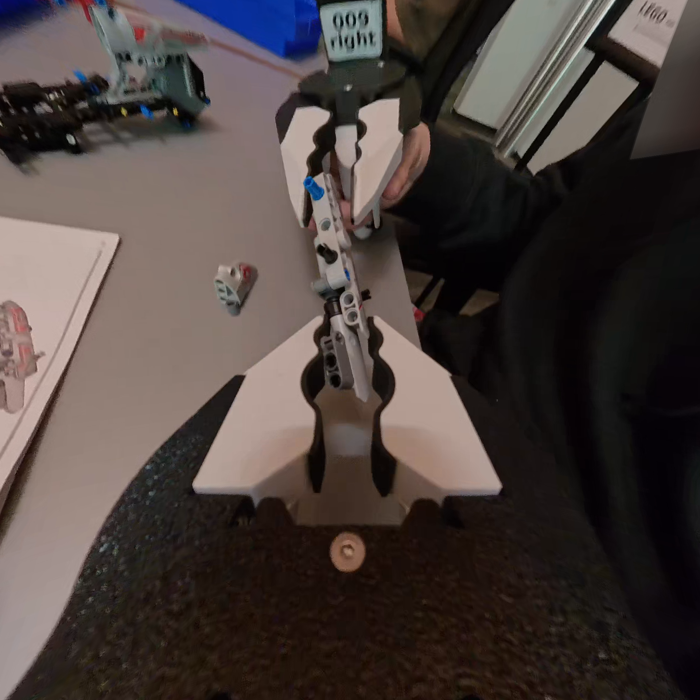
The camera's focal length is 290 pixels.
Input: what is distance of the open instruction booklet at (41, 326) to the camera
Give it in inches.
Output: The depth of the open instruction booklet at (41, 326) is 6 in.
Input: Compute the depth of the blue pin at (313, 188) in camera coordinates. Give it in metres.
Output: The blue pin at (313, 188) is at a depth of 0.14 m.
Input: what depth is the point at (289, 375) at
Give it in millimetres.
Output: From the viewpoint of this photo, the point at (289, 375) is 96 mm away.
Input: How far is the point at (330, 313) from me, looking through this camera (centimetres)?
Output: Looking through the camera, the point at (330, 313) is about 13 cm away.
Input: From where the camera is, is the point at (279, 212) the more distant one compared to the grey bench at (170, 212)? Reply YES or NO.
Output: YES
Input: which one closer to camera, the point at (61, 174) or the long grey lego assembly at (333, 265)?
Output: For the point at (61, 174) versus the long grey lego assembly at (333, 265), closer to the camera is the long grey lego assembly at (333, 265).
